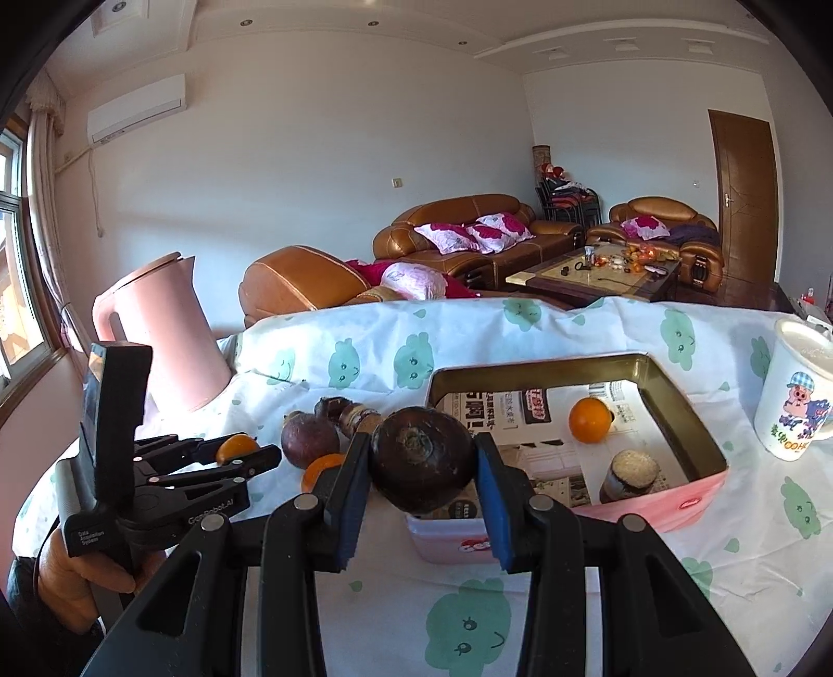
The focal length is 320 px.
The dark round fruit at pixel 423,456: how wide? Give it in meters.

My estimate is 0.036 meters.

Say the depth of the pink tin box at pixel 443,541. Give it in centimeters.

Close to 14.9 centimeters.

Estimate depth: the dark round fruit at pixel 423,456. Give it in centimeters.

Depth: 10.2 centimeters.

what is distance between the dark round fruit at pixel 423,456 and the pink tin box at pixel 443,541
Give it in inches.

My estimate is 3.2 inches.

